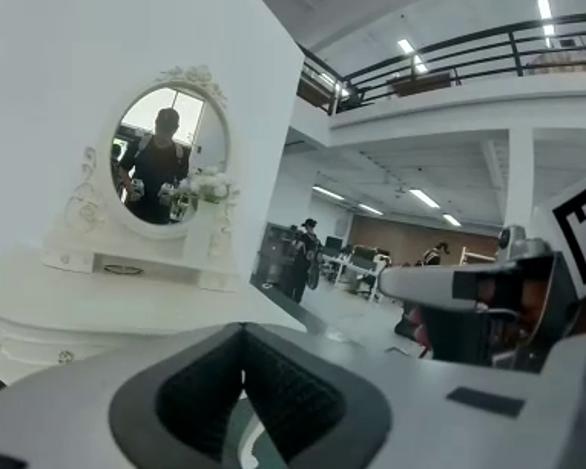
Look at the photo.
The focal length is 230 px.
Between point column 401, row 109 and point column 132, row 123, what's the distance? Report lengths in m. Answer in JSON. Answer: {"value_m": 2.714}
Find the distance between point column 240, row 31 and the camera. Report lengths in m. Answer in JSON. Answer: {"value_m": 0.771}
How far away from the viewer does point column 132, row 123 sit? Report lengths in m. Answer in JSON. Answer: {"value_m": 0.612}
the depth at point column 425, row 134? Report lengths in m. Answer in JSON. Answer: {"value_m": 2.251}
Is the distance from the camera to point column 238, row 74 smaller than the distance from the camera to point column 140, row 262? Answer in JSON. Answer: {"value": false}
